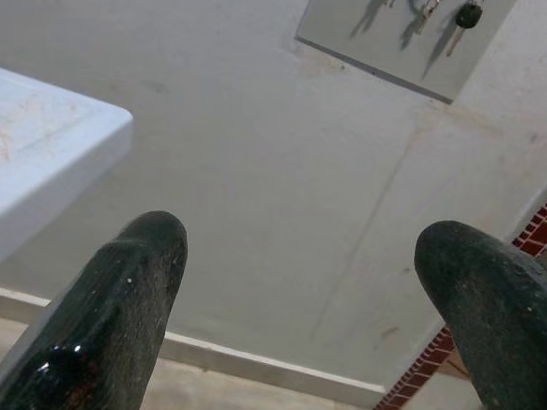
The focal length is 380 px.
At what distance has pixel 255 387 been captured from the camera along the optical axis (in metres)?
1.005

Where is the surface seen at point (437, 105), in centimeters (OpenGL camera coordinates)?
(29.1, 17.7, -67.0)

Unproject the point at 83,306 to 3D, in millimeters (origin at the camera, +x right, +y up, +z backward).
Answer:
(-30, -16, -60)

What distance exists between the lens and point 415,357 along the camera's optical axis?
3.198ft

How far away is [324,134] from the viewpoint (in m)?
0.703

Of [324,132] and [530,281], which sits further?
[324,132]

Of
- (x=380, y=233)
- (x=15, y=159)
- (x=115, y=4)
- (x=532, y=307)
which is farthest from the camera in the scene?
(x=380, y=233)

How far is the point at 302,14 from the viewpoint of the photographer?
23.69 inches

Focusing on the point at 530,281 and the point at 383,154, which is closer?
the point at 530,281

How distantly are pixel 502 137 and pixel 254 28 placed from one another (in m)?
0.491

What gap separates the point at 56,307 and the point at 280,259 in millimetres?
787

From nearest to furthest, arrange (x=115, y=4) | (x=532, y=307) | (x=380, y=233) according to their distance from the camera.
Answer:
(x=532, y=307) → (x=115, y=4) → (x=380, y=233)

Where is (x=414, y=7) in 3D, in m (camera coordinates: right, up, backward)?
(0.219, 0.308, -0.586)

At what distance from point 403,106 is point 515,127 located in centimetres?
21.7

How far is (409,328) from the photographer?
3.065ft

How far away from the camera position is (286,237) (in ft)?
2.678

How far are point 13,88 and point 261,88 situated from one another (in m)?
0.391

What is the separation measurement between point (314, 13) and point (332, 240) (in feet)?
1.451

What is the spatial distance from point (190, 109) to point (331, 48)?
26.7 centimetres

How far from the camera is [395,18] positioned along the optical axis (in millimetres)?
594

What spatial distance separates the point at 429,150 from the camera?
28.12 inches

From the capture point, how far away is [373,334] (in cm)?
94.3

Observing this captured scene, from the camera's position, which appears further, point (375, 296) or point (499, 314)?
point (375, 296)
